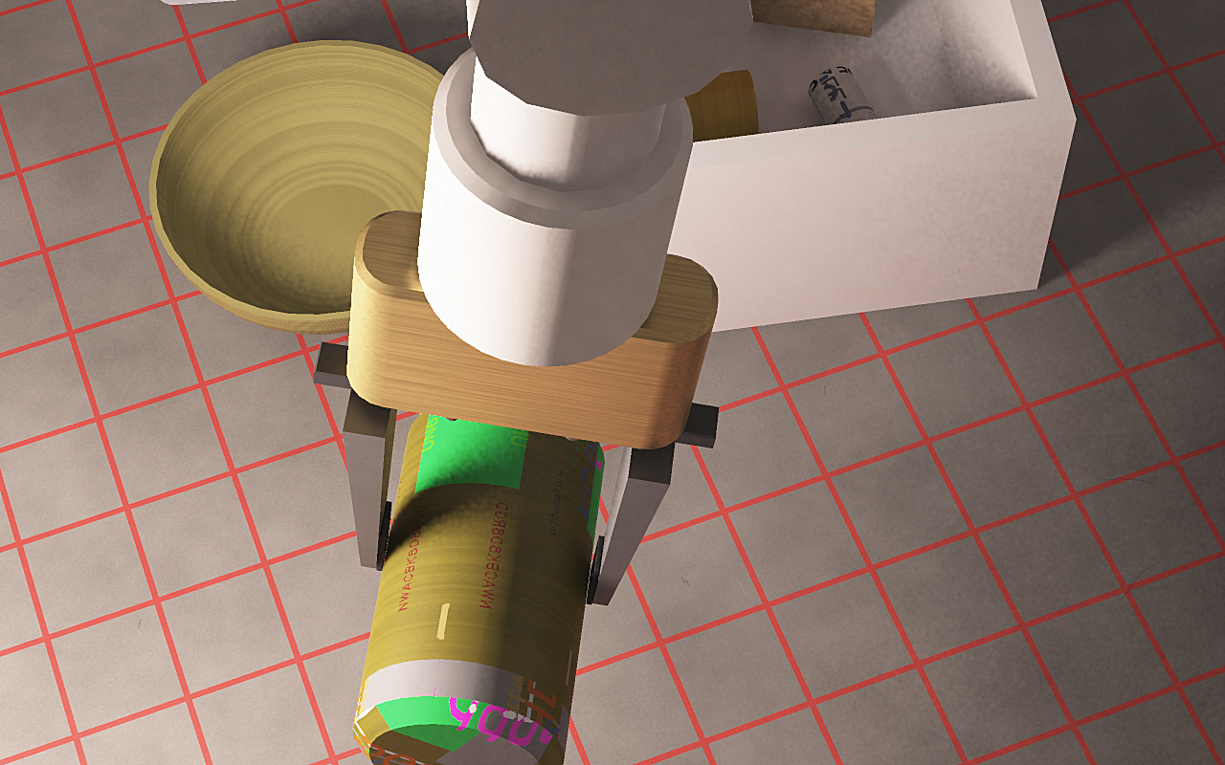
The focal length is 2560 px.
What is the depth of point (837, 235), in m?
1.030
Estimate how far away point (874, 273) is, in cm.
105.7
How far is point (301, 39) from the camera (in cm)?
116.3
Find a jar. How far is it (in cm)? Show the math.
Location: (480, 598)
Edge pixels: (379, 586), (583, 615)
Size in pixels = sqrt((583 - 379)^2 + (615 - 586)^2) = 206 px
Real size ≈ 6.3 cm
Distance from the camera = focal length * real size / size in pixels = 2560 * 6.3 / 206 = 78.3 cm
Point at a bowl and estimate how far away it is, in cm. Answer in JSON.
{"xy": [291, 176], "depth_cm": 111.7}
